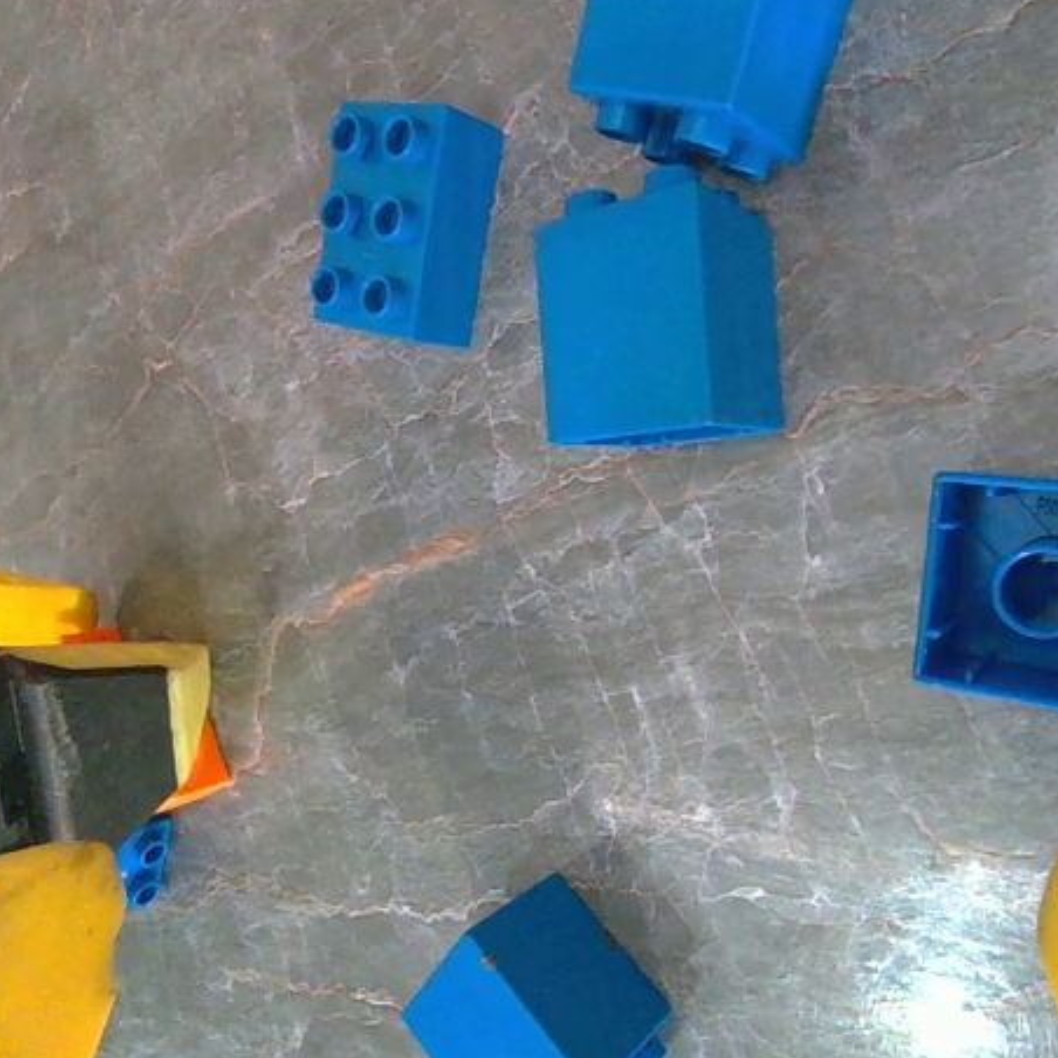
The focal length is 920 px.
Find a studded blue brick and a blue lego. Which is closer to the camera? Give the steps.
Studded blue brick: pixel (408, 207), depth: about 18.8 cm
Blue lego: pixel (1052, 576), depth: about 13.4 cm
Depths: 13.4 < 18.8
Closer to the camera: blue lego
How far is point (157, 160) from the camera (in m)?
0.268
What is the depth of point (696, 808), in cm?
18.6
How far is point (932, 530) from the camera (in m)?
0.133
